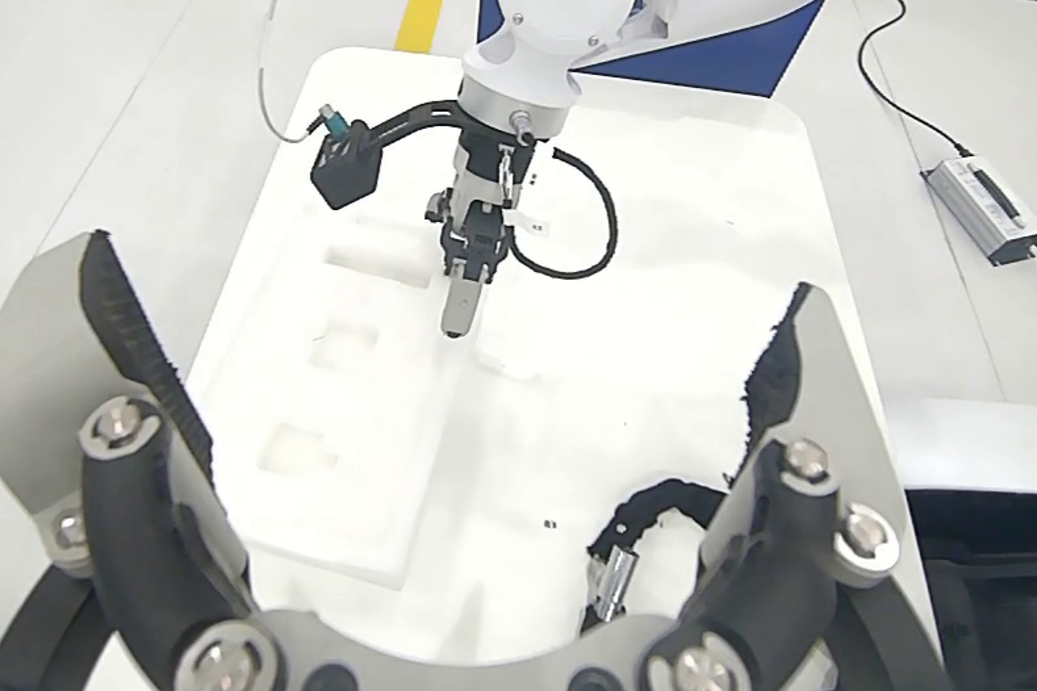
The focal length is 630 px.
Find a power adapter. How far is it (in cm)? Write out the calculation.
Location: (1003, 227)
Edge pixels: (948, 159), (1027, 257)
Size in the image = sqrt((1027 - 948)**2 + (257 - 159)**2) = 126 px
Physical size ~ 28.5 cm
Distance from the camera = focal length * physical size / size in the image = 630 * 28.5 / 126 = 142.5 cm
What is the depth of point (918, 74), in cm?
179.8
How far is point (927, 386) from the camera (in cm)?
122.5
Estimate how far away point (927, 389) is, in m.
1.22
